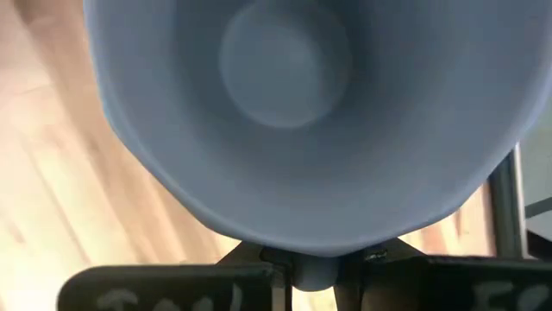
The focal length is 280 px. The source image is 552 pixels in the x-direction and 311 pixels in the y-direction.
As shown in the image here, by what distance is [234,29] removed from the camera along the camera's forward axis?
133 millimetres

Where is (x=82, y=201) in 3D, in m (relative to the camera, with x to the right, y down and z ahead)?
(-0.189, 0.044, 0.269)

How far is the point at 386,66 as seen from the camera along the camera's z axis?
0.369ft

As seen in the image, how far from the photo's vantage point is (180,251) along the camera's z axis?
0.294m

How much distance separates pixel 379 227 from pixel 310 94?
0.309ft

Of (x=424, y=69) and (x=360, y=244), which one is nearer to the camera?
(x=360, y=244)

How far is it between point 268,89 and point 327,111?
3.2cm

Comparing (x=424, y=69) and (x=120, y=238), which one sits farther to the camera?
(x=120, y=238)

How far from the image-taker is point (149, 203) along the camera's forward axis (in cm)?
27.9

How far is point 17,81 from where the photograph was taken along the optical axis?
240 millimetres

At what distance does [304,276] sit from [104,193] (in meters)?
0.258

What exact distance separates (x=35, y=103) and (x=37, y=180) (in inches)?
2.83

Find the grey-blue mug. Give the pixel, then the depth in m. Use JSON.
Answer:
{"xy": [301, 103], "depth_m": 0.146}

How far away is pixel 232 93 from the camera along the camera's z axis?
5.54 inches

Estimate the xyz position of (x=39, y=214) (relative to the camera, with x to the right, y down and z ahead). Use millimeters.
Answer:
(-227, 55, 265)

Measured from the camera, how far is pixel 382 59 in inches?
4.55

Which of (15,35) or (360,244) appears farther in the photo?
(15,35)

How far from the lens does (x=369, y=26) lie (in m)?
0.121
